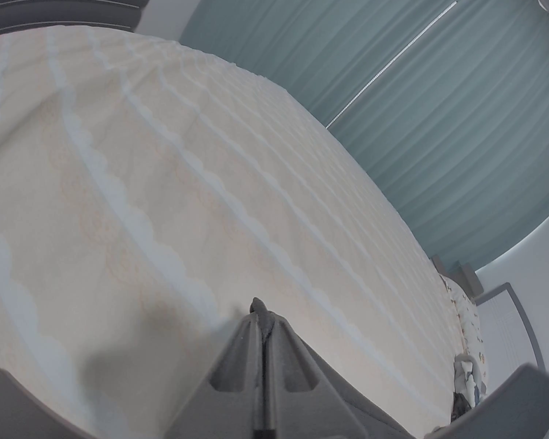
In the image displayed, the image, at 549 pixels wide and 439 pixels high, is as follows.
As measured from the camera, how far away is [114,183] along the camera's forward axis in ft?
0.307

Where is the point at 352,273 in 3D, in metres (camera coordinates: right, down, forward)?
(0.097, 0.067, 0.224)

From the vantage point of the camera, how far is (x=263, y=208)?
18.1 centimetres

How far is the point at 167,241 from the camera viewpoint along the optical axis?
0.331 ft

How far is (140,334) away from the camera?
2.59 inches

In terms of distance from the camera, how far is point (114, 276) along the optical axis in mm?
71

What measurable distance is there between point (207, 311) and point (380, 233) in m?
0.453

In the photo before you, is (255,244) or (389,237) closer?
(255,244)

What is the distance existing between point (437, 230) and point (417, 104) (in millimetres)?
906

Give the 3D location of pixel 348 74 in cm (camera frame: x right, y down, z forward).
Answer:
(49.4, -94.3, 102.0)

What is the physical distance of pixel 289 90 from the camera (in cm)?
121.3

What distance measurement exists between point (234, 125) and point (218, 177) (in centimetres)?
13.0

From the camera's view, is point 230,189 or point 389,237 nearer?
point 230,189

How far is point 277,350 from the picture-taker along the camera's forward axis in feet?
0.206

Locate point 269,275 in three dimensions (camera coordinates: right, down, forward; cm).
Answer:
(-0.4, 4.2, 13.8)

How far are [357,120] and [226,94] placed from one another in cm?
113.4

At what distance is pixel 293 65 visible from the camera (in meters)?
1.119

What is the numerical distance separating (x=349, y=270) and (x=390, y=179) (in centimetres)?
126.9

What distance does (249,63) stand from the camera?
48.00 inches

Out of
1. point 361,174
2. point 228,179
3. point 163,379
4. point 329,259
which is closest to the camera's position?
point 163,379

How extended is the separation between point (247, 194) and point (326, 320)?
133mm

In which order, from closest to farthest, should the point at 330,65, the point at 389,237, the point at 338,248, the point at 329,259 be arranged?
the point at 329,259 → the point at 338,248 → the point at 389,237 → the point at 330,65

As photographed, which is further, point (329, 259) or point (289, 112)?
point (289, 112)
